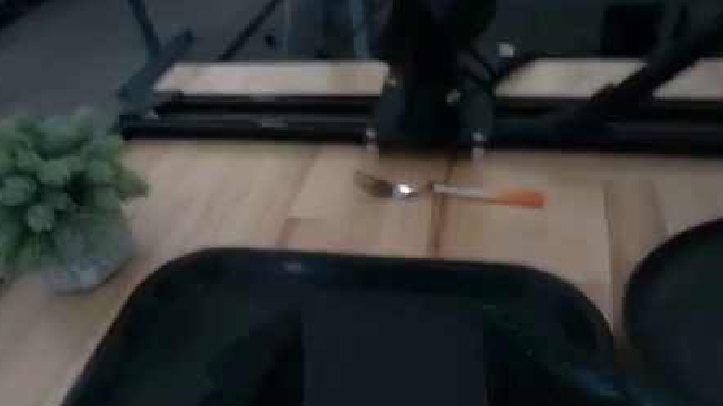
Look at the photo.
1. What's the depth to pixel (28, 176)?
40 centimetres
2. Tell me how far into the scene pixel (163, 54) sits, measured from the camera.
313 centimetres
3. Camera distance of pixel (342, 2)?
286 centimetres
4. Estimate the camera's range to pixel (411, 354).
37 centimetres
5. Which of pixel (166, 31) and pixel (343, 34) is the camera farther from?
Pixel (166, 31)
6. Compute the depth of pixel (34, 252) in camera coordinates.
39 centimetres
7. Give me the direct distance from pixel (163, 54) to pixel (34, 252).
302 centimetres
